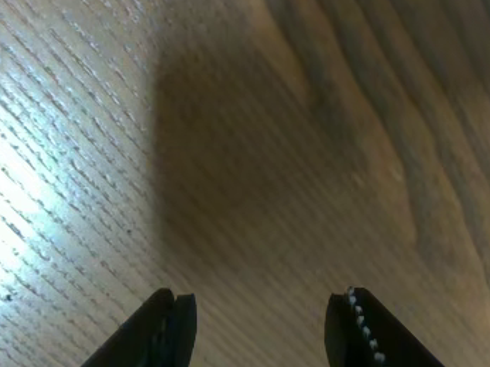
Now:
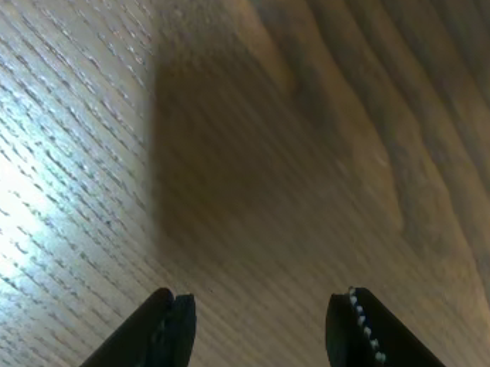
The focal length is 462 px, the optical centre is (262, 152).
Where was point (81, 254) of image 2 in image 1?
[101, 262]
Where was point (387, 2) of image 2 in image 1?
[405, 18]
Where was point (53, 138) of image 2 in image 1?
[77, 148]
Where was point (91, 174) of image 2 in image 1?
[113, 184]
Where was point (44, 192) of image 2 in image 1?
[67, 200]
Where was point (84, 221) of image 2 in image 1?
[105, 230]
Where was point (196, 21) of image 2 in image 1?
[219, 36]
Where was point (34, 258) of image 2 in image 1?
[55, 265]
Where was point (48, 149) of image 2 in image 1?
[73, 158]
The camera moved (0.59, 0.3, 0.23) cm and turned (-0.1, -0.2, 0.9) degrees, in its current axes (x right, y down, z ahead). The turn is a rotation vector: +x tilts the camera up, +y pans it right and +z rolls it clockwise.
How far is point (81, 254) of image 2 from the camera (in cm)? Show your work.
Match in image 1: (101, 262)
Lens distortion: small
With the camera's turn undone = (101, 262) rotated by (0.1, 0.2, -0.9) degrees = (105, 264)
Disparity in x = 105 - 81 = 24 px
Pixels from centre = 105 - 262 = -157 px
Depth = (focal length * move right - pixels from centre * move ahead) / disparity = (462 * 0.59 - (-157) * 0.23) / 24 = (272.58 - (-36.11)) / 24 = 308.69 / 24 = 12.9 cm
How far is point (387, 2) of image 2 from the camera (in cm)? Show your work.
Match in image 1: (405, 18)
Lens distortion: small
With the camera's turn undone = (405, 18) rotated by (0.1, 0.2, -0.9) degrees = (405, 15)
Disparity in x = 405 - 387 = 18 px
Pixels from centre = 405 - 262 = 143 px
Depth = (focal length * move right - pixels from centre * move ahead) / disparity = (462 * 0.59 - 143 * 0.23) / 18 = (272.58 - 32.89) / 18 = 239.69 / 18 = 13.3 cm
